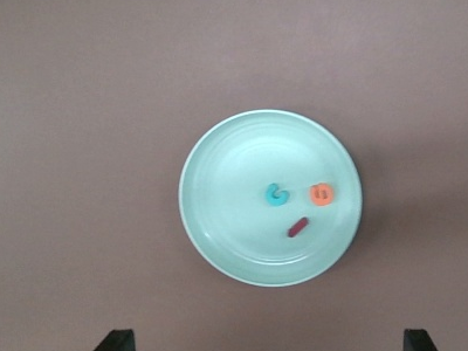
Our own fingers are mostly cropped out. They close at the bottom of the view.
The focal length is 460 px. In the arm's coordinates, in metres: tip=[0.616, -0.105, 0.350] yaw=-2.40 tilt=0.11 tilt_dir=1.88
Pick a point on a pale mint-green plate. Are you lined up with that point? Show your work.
Pale mint-green plate: at (257, 150)
Spot straight below the gripper: (304, 165)
Offset right in the image: about -0.052 m
Offset up in the image: about 0.018 m
Image right, in the arm's axes = (cos(yaw), sin(yaw)) = (cos(-2.40), sin(-2.40)) = (-0.737, -0.675)
Image up, in the arm's axes = (-sin(yaw), cos(yaw)) = (0.675, -0.737)
Move = offset right * image right + offset up * image up = -0.052 * (-0.737, -0.675) + 0.018 * (0.675, -0.737) = (0.050, 0.022) m
New position = tip + move = (0.616, -0.105) + (0.050, 0.022) = (0.666, -0.083) m
Distance to move = sqrt(0.050^2 + 0.022^2) = 0.055 m
Lined up (within 0.02 m)? 0.055 >= 0.02, so no
